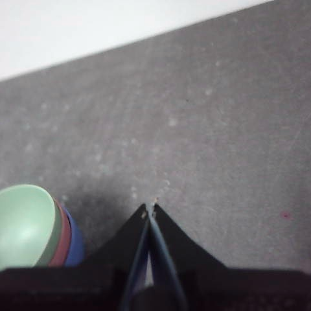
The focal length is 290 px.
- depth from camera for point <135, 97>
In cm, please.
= 60
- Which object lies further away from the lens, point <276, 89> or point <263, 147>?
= point <276, 89>
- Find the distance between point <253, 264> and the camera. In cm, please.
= 32
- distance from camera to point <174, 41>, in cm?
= 70
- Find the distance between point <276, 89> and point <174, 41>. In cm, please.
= 31
